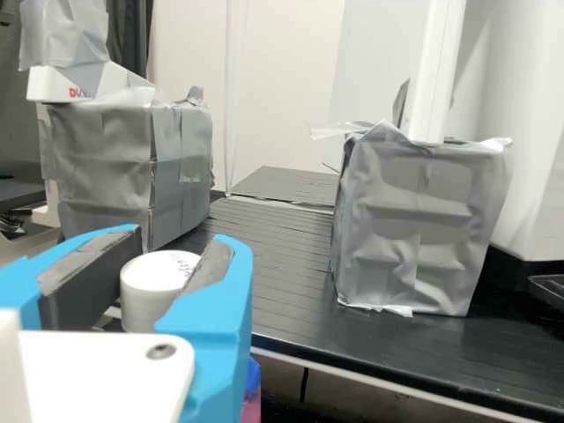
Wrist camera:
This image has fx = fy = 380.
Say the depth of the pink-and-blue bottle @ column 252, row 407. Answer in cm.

20.0

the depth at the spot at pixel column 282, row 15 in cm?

103.9

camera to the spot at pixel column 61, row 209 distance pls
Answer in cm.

30.9

